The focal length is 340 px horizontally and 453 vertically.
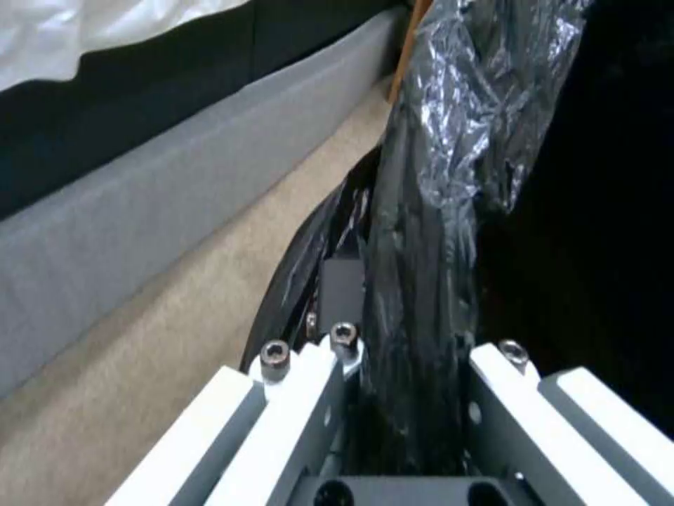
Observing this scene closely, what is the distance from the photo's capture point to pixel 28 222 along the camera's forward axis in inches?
13.14

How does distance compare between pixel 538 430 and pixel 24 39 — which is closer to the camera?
pixel 538 430

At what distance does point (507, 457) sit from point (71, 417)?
504 millimetres

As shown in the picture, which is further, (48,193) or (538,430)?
(48,193)

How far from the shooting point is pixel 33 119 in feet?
1.013

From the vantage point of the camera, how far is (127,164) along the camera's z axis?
412 mm

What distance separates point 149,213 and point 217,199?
0.138 meters

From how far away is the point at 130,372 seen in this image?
455 mm

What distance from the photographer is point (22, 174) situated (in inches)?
12.54

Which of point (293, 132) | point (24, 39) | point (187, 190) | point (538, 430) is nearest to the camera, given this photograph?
point (538, 430)

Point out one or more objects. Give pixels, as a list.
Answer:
- crinkled black liner [429, 232]

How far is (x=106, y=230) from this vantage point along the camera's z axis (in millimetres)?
415

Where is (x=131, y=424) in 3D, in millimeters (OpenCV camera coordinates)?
(-258, 163, 421)

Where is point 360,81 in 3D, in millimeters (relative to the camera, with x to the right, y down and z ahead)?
(67, -375, 1002)

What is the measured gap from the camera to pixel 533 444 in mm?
65

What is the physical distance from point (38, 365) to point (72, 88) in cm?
26.0

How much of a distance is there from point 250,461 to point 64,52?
1.067ft

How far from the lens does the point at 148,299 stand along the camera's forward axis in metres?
0.518
